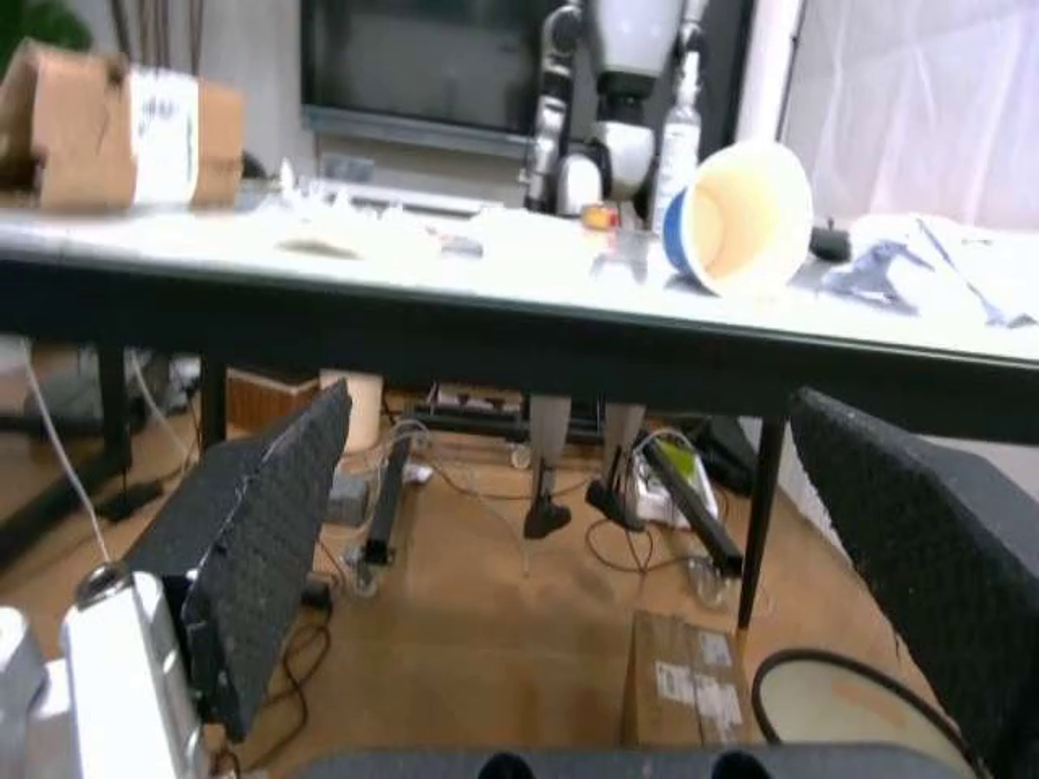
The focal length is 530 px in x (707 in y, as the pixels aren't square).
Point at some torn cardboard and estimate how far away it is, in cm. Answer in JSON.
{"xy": [687, 698], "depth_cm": 91.5}
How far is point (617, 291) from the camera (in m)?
0.360
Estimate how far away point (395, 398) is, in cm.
240.3
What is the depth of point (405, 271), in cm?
32.1
